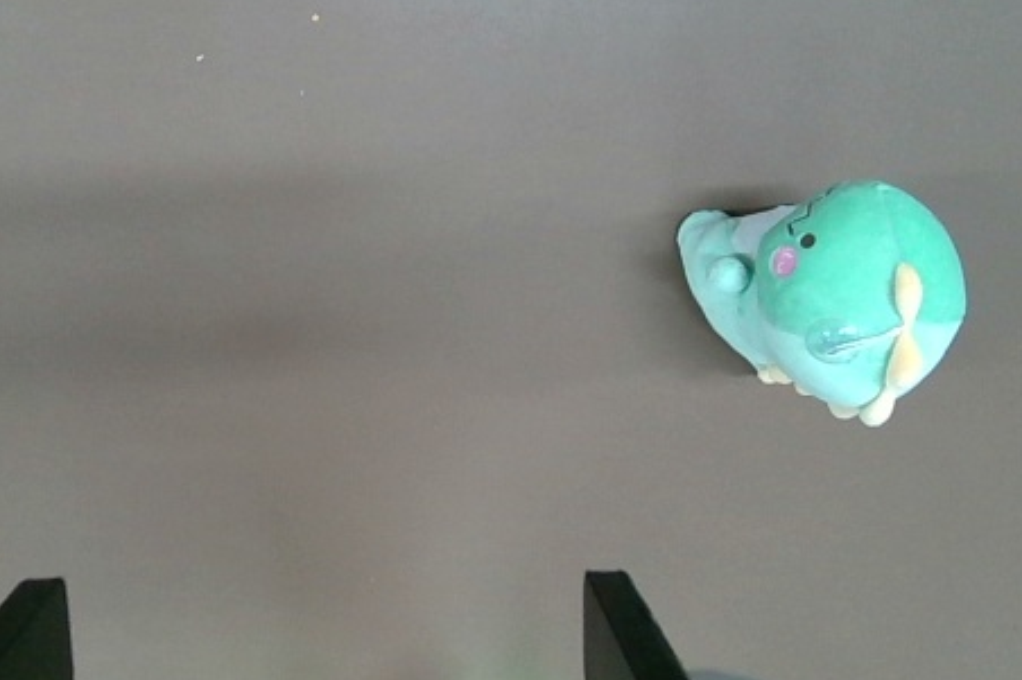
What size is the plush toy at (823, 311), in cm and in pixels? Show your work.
Real size ≈ 14.4 cm
Endpoints: (718, 331), (965, 285)
Apparent size = sqrt((965 - 718)^2 + (331 - 285)^2) = 251 px
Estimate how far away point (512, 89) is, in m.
0.591
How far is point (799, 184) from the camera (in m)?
0.603
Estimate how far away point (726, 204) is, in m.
0.608
